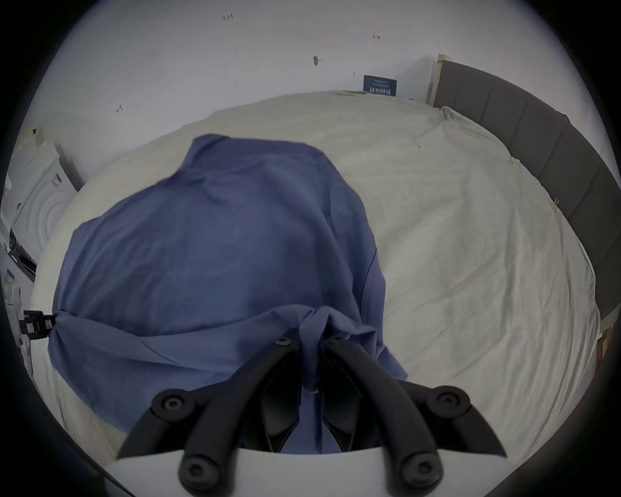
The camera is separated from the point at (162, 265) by 15 centimeters.
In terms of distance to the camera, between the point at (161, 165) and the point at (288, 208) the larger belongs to the point at (161, 165).
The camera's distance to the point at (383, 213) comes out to 18 centimeters.
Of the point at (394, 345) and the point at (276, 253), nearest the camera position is the point at (394, 345).
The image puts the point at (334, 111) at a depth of 39 centimeters.
